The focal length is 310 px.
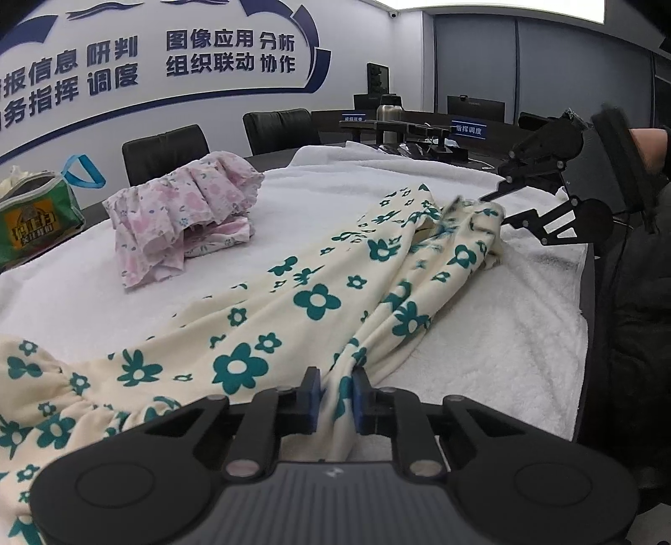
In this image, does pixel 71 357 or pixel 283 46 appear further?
pixel 283 46

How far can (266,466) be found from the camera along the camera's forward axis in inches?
2.37

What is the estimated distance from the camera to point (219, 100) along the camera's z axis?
7.313 ft

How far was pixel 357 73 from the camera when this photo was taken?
10.312 ft

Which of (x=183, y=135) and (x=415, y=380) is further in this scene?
(x=183, y=135)

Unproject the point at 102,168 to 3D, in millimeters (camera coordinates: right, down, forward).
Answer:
(-1810, -1063, 1756)

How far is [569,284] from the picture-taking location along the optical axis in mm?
246

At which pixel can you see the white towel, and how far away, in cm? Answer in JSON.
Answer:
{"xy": [503, 335], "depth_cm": 19.2}

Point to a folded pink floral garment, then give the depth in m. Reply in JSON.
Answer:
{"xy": [184, 218], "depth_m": 0.280}

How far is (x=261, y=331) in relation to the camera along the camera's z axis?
0.167m

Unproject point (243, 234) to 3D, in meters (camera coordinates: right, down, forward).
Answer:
(-0.097, -0.075, 0.317)

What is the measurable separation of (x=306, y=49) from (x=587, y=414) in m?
3.742

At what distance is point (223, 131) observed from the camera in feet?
7.976

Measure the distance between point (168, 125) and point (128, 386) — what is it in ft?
9.011

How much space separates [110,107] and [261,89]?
4.861 feet

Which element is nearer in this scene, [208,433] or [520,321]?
[208,433]

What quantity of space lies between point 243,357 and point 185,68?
289.4cm

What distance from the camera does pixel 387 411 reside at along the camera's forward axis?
0.095 m

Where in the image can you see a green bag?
(33,221)

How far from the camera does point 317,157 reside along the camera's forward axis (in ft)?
2.285
